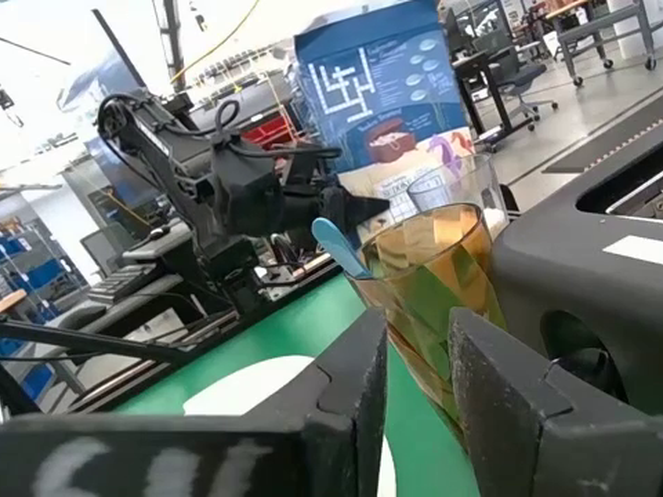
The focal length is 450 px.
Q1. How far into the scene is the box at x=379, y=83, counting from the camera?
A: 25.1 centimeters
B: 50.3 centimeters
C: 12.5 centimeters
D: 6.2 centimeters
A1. B

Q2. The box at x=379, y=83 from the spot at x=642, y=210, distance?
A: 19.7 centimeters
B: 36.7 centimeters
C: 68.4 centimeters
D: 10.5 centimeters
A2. B

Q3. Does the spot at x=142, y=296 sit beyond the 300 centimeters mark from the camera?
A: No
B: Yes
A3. A

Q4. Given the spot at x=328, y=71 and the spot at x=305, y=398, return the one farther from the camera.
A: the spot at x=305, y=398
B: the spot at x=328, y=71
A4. B

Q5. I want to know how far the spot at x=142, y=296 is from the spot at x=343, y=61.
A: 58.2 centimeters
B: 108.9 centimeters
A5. B

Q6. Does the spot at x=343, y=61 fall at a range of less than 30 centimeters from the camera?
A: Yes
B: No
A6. B

